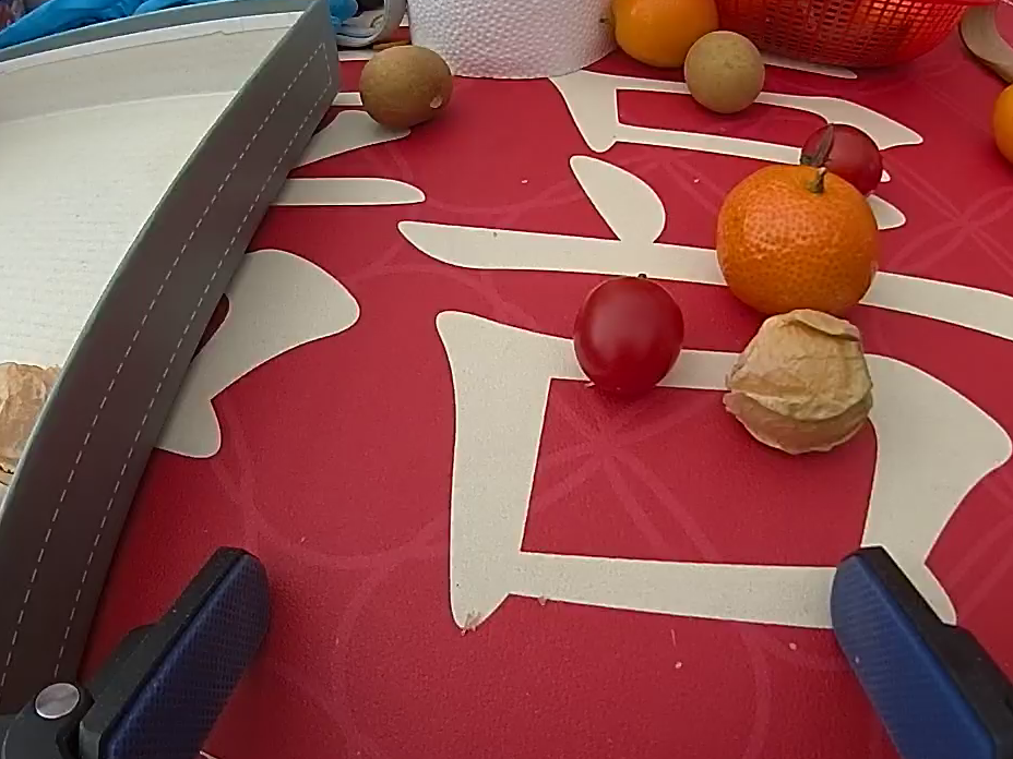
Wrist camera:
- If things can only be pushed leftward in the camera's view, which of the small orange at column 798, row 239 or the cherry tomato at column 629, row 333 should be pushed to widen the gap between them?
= the cherry tomato
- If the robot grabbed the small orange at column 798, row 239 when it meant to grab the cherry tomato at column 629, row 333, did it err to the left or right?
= right
